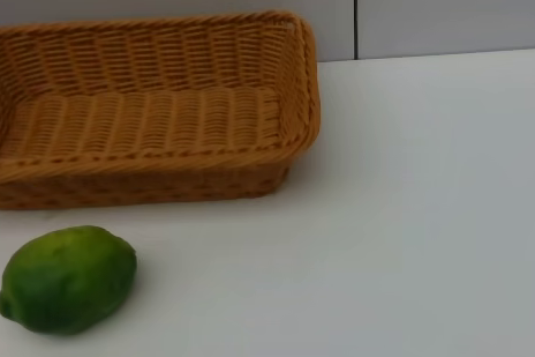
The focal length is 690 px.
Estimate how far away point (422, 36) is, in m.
0.654
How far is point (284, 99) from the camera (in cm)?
60.7
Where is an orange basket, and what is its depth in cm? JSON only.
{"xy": [134, 104], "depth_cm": 63.4}
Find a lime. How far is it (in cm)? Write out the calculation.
Pixel: (67, 279)
Edges: (56, 334), (79, 226)
Span in the image = √((79 - 56)² + (334 - 226)²) = 110 px
True span ≈ 7.0 cm
Depth = focal length × true span / span in the image = 690 × 7.0 / 110 = 43.9 cm
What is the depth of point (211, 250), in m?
0.517
